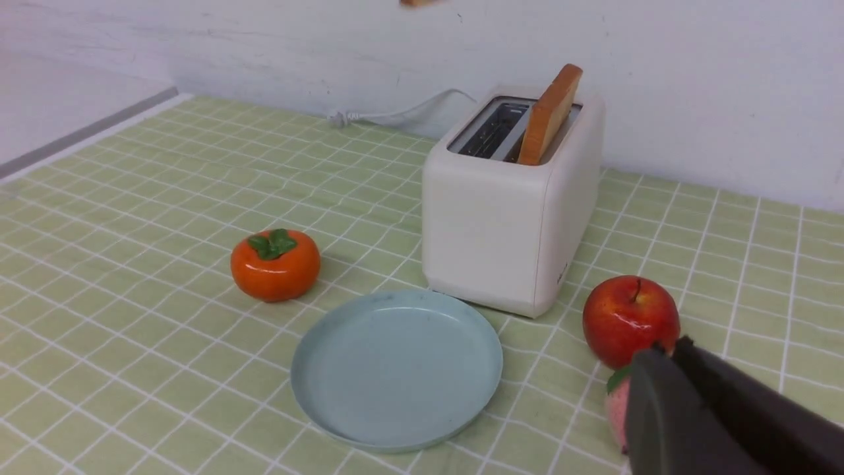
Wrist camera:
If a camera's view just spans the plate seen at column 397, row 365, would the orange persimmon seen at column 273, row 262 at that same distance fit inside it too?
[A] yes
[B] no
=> [A] yes
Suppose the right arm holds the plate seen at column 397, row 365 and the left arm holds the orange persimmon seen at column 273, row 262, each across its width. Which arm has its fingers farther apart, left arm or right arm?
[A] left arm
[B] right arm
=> [B] right arm
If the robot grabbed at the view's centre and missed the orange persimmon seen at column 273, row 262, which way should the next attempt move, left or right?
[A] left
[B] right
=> [A] left
